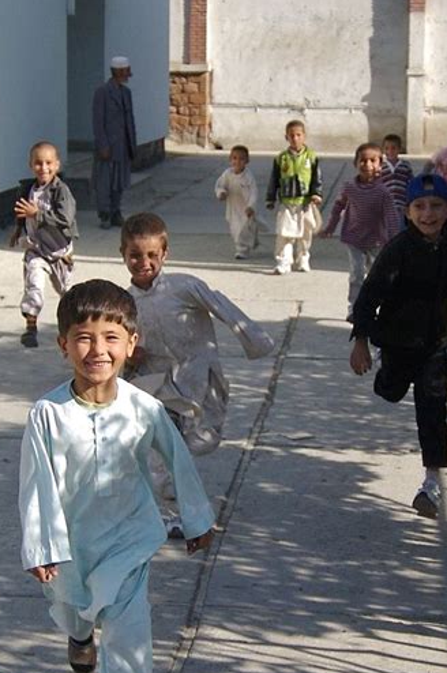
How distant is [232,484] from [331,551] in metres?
1.02

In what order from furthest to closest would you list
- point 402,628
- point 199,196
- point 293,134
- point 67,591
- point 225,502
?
point 199,196 → point 293,134 → point 225,502 → point 402,628 → point 67,591

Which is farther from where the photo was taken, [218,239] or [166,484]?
[218,239]

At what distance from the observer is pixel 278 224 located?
44.6 ft

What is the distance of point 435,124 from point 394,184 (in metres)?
22.9

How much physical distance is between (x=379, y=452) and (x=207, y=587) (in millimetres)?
2242

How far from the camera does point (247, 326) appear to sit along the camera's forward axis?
596cm

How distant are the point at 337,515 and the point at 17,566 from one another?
1467mm

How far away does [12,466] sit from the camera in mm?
7483

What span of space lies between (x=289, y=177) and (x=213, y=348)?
7.33m

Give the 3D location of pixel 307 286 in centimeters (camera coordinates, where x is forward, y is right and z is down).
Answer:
(1313, 68, -41)

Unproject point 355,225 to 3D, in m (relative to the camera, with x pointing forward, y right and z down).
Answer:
(11.05, 0.90, -0.76)

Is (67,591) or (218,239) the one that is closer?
(67,591)

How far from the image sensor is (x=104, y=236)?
1657 cm

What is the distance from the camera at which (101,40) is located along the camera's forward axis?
21774 mm

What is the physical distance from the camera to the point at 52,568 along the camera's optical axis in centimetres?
420

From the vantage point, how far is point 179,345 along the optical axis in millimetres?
6255

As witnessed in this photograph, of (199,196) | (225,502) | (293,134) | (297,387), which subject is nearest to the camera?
(225,502)

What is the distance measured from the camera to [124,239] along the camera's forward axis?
235 inches

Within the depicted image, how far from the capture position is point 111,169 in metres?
17.2

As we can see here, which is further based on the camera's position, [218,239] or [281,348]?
[218,239]

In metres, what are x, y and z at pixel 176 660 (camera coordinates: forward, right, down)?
(5.06, -0.15, 1.02)

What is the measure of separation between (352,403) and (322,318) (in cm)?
275
